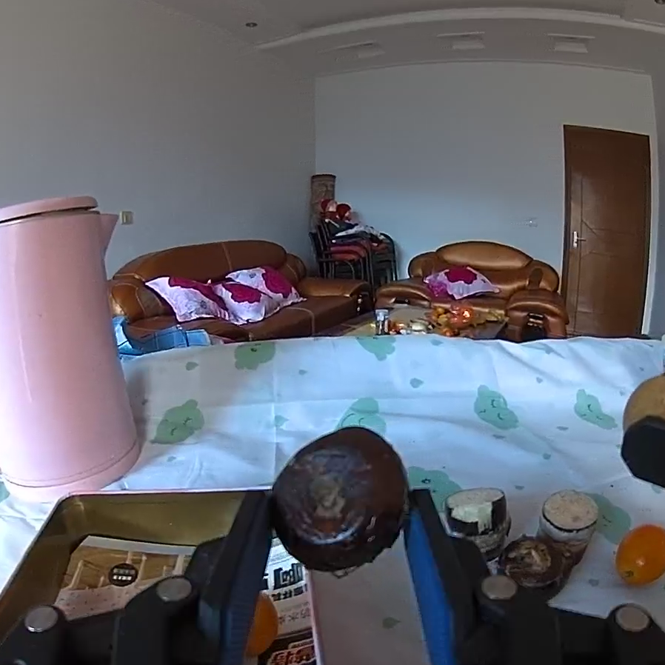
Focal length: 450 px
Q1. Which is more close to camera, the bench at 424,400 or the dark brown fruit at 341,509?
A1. the dark brown fruit

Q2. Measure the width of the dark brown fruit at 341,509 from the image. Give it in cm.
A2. approx. 3.7 centimeters

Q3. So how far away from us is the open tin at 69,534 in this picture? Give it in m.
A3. approx. 0.235 meters

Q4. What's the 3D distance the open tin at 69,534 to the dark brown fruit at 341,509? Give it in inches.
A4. approx. 8.6 inches

